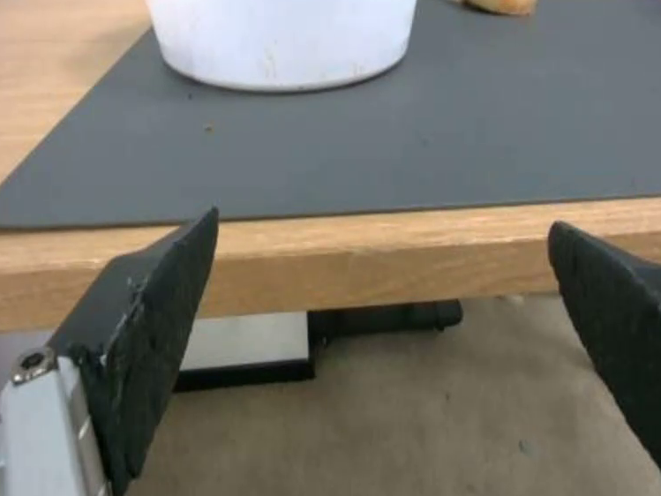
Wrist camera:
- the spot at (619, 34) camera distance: 413 millimetres
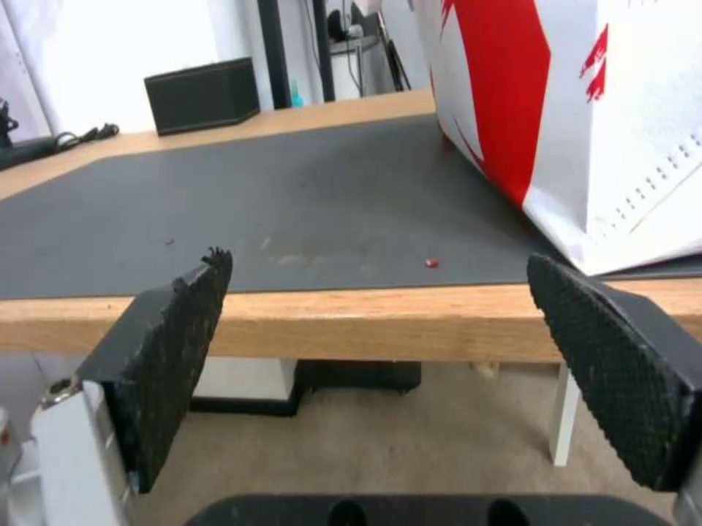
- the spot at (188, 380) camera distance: 96 millimetres
